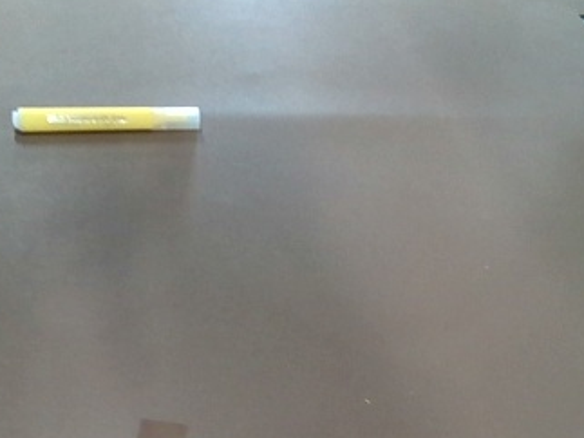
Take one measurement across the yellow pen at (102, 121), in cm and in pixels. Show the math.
True size ≈ 13.4 cm
Edge pixels: (11, 121), (199, 121)
Size in pixels = 199 − 11 = 188 px
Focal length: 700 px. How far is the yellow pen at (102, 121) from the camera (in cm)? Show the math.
Depth = focal length × true size / size in pixels = 700 × 13.4 / 188 = 49.9 cm
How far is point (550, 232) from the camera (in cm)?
49.1
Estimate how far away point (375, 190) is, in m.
0.50
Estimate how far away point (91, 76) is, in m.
0.55
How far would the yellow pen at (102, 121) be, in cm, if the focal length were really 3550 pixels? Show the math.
Depth = focal length × true size / size in pixels = 3550 × 13.4 / 188 = 253.0 cm
